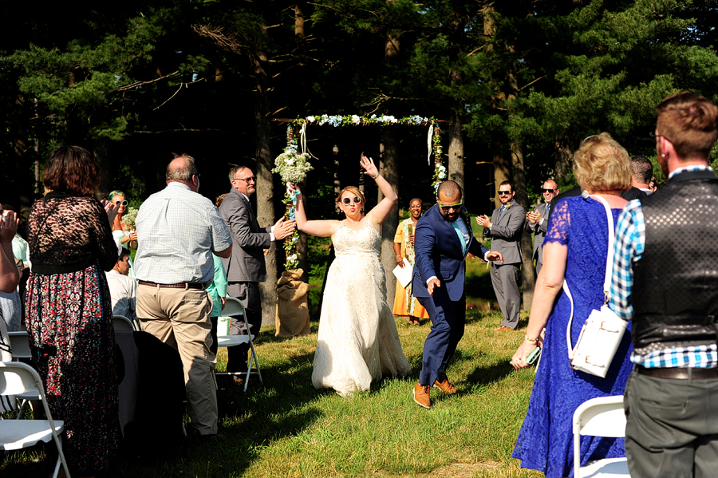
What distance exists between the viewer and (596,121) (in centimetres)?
1197

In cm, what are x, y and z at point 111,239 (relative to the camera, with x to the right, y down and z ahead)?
(-150, 0, 399)

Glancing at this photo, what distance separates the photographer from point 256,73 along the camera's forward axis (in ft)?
48.3

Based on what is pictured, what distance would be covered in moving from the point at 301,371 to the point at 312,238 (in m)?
22.4

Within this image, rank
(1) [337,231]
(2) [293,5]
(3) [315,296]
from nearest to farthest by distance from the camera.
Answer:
(1) [337,231]
(2) [293,5]
(3) [315,296]

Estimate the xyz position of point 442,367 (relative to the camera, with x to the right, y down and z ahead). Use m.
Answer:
(0.79, 1.22, 6.23)

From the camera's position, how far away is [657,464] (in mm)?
2252

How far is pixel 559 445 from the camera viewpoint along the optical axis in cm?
337

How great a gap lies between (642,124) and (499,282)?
4.16 m

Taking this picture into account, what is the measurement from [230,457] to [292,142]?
7.56 metres

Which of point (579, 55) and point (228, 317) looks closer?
point (228, 317)

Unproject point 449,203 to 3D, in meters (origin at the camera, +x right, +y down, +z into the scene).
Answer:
(0.85, -0.34, 6.16)

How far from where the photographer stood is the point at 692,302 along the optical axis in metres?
2.23

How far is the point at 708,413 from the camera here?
221cm

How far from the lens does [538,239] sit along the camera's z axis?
405 inches

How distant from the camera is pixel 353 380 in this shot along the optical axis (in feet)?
21.2

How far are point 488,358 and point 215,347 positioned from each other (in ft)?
11.9

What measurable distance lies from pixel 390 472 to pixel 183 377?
5.30 ft

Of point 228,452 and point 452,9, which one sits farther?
point 452,9

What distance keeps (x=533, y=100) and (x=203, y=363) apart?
359 inches

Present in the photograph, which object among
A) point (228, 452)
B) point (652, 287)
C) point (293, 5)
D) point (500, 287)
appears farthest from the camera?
point (293, 5)

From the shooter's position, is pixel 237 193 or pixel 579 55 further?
pixel 579 55

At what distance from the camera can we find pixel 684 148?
233 cm
